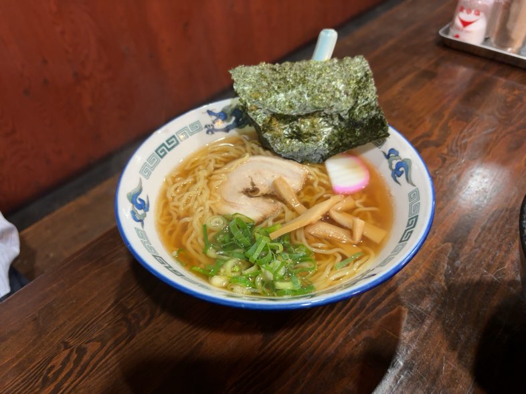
**What size is the nori seaweed sheet along its longest edge? A rough figure will do.**
10 centimetres, roughly.

**For this image, determine the depth of the nori seaweed sheet. A rough figure will do.**
Close to 37 centimetres.

**In this picture, how far from the camera is the chashu pork slice? A rough figure will do.**
39 centimetres or so.

